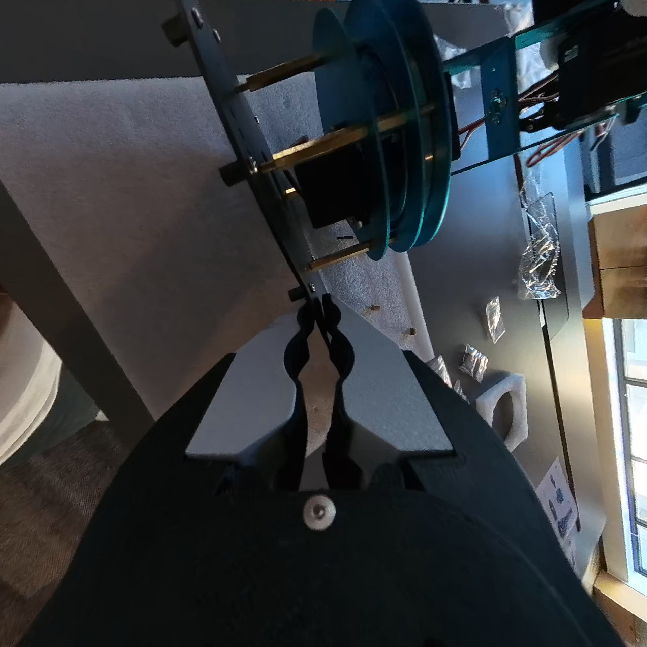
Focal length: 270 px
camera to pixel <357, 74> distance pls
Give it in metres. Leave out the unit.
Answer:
0.098
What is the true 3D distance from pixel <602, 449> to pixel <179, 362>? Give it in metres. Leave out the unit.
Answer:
5.169
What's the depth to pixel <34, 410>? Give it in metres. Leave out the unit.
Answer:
0.215
